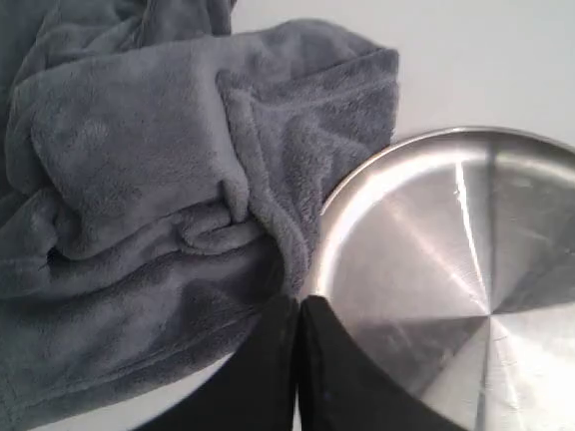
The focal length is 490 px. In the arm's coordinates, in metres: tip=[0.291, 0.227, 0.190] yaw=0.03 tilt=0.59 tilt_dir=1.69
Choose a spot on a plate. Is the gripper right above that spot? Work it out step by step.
Plate: at (453, 269)
Where the gripper would land: (305, 346)
Offset right in the image ≈ 0.100 m
Offset up in the image ≈ 0.052 m
Image right, in the arm's axes = (cos(yaw), sin(yaw)) = (cos(0.03), sin(0.03)) = (1.000, 0.030)
Image up, in the arm's axes = (-sin(yaw), cos(yaw)) = (-0.030, 1.000)
Move = offset right · image right + offset up · image up = 0.100 · (1.000, 0.030) + 0.052 · (-0.030, 1.000) = (0.098, 0.055) m
New position = tip + move = (0.291, 0.227) + (0.098, 0.055) = (0.389, 0.282) m
Distance to move = √(0.098² + 0.055²) = 0.112 m
Lined up (within 0.02 m)? 0.112 ≥ 0.02, so no
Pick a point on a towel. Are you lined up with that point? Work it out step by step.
Towel: at (144, 190)
Where the gripper would land: (305, 346)
Offset right in the image ≈ -0.090 m
Offset up in the image ≈ 0.084 m
Image right, in the arm's axes = (cos(yaw), sin(yaw)) = (cos(0.03), sin(0.03)) = (1.000, 0.030)
Image up, in the arm's axes = (-sin(yaw), cos(yaw)) = (-0.030, 1.000)
Move = offset right · image right + offset up · image up = -0.090 · (1.000, 0.030) + 0.084 · (-0.030, 1.000) = (-0.093, 0.081) m
New position = tip + move = (0.291, 0.227) + (-0.093, 0.081) = (0.198, 0.308) m
Distance to move = √((-0.093)² + 0.081²) = 0.123 m
Lined up (within 0.02 m)? 0.123 ≥ 0.02, so no
